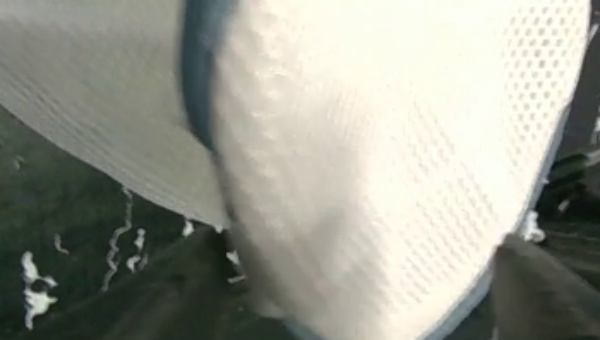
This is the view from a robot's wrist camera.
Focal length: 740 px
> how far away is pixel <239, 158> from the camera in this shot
126 millimeters.
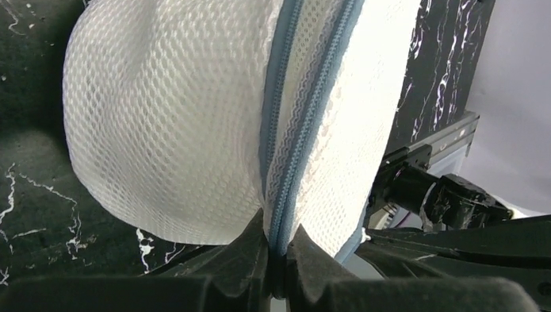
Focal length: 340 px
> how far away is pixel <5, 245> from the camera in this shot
199 millimeters.
